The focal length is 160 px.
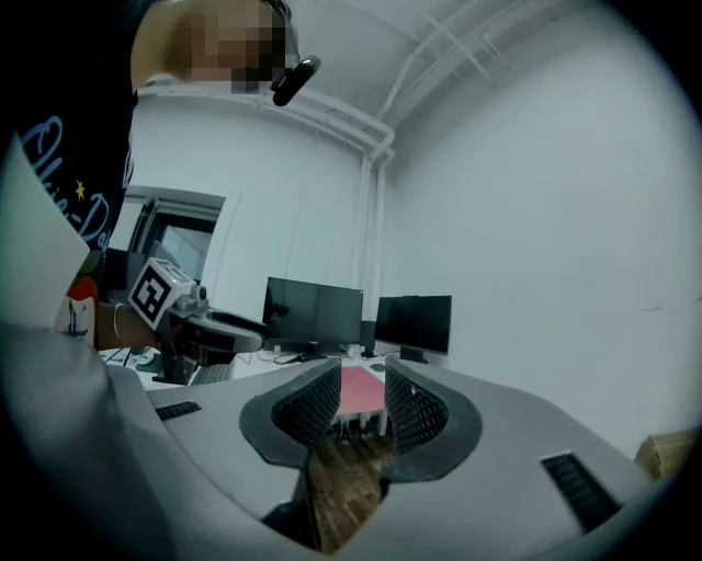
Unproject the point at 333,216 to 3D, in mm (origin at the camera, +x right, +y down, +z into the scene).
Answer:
(-208, -556, 1397)

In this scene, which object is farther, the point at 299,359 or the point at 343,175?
the point at 343,175

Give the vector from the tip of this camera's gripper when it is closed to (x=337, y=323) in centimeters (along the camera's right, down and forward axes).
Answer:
(-12.2, 22.7, 92.0)

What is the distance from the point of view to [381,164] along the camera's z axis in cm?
168.8

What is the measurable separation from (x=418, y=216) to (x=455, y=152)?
2.134 ft

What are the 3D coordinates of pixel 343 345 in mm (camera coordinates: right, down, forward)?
(-96, 459, 1102)

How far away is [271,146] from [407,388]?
1.90m

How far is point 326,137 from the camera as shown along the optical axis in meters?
1.49

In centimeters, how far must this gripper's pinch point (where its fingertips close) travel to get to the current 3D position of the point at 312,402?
3.8

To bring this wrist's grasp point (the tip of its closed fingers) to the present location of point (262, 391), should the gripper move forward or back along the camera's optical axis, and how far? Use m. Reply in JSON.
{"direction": "back", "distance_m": 0.046}

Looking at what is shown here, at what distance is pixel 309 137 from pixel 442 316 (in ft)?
6.66

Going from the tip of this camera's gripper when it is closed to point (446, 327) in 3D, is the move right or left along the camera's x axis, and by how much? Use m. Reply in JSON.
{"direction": "right", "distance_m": 0.479}

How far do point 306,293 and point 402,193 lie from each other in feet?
4.62

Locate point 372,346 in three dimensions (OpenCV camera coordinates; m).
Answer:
(0.113, 0.519, 1.226)

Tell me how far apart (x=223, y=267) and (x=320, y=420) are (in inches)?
49.12

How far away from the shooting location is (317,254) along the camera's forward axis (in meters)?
1.28

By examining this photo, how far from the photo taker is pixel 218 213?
3.461 feet

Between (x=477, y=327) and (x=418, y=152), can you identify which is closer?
(x=477, y=327)

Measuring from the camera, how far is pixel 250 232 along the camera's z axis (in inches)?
41.66

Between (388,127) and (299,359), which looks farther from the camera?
(388,127)

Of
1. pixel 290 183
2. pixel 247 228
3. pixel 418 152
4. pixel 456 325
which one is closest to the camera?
pixel 456 325

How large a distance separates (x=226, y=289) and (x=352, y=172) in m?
1.58

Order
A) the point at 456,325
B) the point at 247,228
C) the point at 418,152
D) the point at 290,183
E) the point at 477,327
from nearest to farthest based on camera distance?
the point at 477,327 → the point at 456,325 → the point at 247,228 → the point at 290,183 → the point at 418,152

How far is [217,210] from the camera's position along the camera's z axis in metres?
1.05

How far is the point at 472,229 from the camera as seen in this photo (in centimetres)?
93.0

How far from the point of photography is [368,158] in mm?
1581

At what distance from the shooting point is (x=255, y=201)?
1.09m
